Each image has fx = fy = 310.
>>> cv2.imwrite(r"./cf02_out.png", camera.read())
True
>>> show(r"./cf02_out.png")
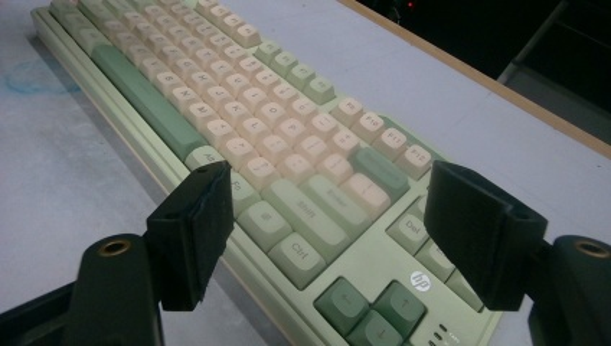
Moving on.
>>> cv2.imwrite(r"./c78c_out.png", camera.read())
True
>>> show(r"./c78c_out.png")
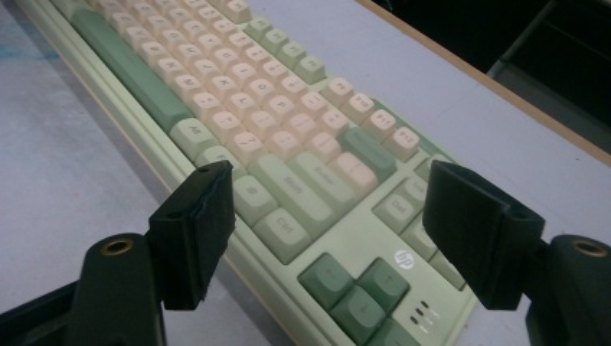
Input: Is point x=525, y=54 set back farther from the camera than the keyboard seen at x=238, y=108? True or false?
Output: true
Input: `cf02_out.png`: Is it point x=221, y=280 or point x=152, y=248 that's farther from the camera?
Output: point x=221, y=280
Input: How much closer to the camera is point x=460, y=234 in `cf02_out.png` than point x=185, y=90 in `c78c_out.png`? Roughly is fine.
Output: 96 mm
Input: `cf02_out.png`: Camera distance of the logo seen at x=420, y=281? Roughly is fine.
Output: ~153 mm
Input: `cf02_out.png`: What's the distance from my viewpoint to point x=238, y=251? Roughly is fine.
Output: ~147 mm
